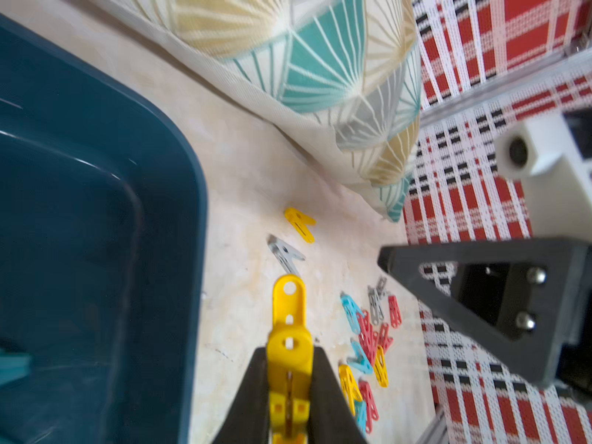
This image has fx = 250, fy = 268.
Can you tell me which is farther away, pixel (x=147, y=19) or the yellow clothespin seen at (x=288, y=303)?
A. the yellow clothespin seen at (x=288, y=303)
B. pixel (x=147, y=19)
B

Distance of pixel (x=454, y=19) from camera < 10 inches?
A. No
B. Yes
A

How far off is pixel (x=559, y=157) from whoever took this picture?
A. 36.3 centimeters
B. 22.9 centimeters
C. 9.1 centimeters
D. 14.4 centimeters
D

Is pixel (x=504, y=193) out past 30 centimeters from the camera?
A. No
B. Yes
B

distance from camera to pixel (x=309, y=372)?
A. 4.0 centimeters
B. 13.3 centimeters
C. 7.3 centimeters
C

